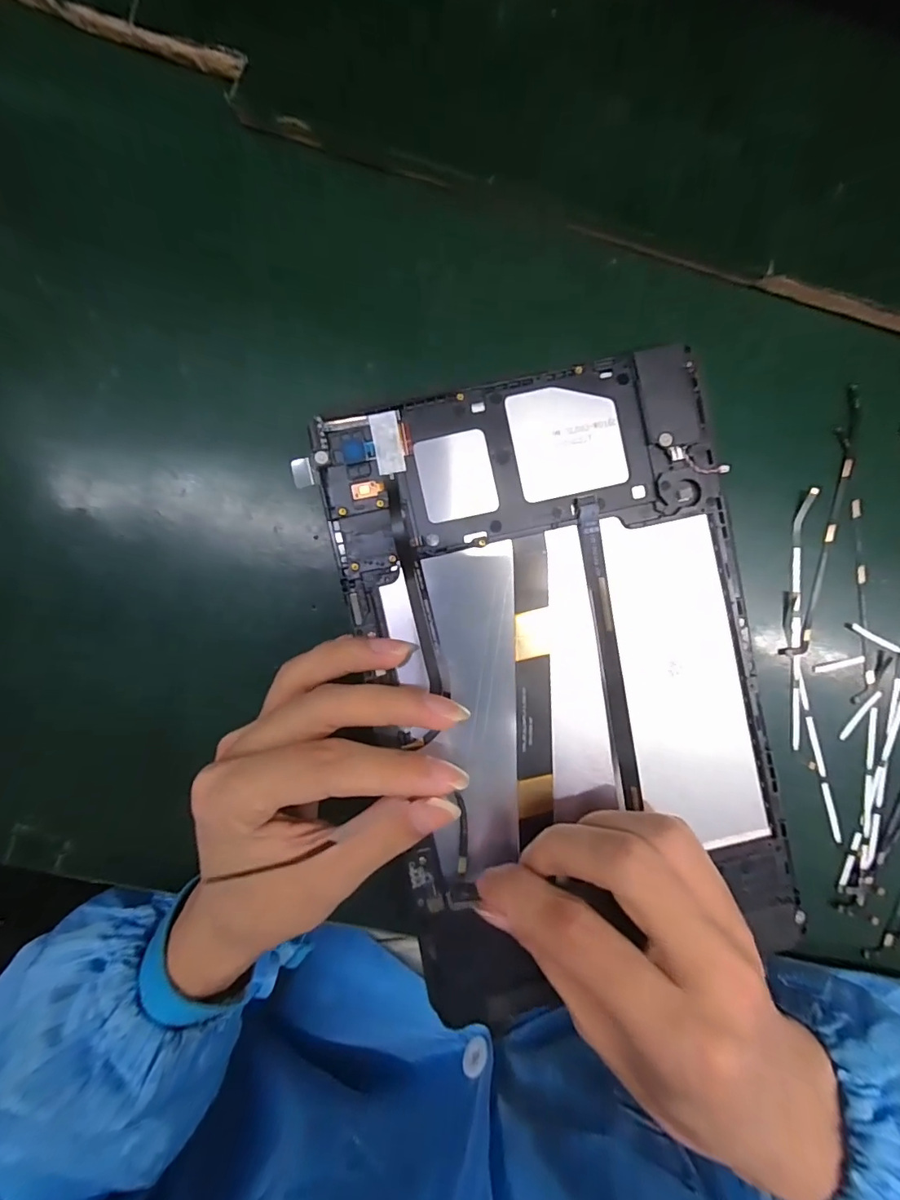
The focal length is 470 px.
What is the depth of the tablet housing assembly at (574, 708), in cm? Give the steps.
Endpoints: (398, 406), (554, 1005)
Actual size ≈ 23.9 cm
Size in pixels = sqrt((554 - 398)^2 + (1005 - 406)^2) = 619 px
Distance from the camera = focal length * actual size / size in pixels = 470 * 23.9 / 619 = 18.1 cm
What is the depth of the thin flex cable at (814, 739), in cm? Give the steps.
Endpoints: (793, 658), (836, 844)
Actual size ≈ 9.8 cm
Size in pixels = sqrt((836 - 793)^2 + (844 - 658)^2) = 191 px
Distance from the camera = focal length * actual size / size in pixels = 470 * 9.8 / 191 = 24.1 cm
